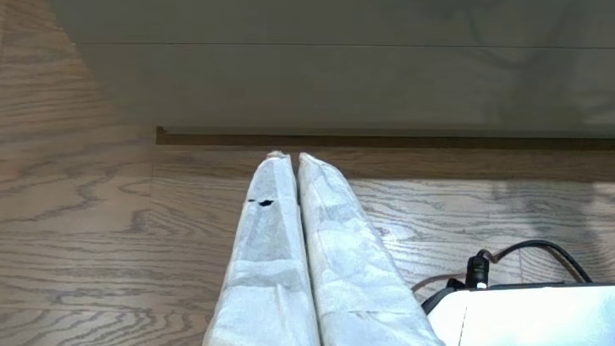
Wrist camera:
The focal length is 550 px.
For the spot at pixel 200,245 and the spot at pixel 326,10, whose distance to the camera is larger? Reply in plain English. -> In terms of distance to the camera, between the spot at pixel 200,245 and the spot at pixel 326,10 the larger belongs to the spot at pixel 200,245.
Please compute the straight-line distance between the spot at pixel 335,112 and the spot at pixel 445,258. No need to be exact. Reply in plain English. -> The spot at pixel 335,112 and the spot at pixel 445,258 are 0.32 metres apart.
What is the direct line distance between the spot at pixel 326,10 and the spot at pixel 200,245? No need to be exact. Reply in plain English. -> As the crow flies, the spot at pixel 326,10 to the spot at pixel 200,245 is 0.48 metres.
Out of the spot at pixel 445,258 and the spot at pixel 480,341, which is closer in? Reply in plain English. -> Between the spot at pixel 445,258 and the spot at pixel 480,341, the one more in the foreground is the spot at pixel 480,341.
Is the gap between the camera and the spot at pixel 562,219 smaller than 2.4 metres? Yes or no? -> yes
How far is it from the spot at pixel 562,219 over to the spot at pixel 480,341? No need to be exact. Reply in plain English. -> Going straight from the spot at pixel 562,219 to the spot at pixel 480,341 covers 0.41 metres.
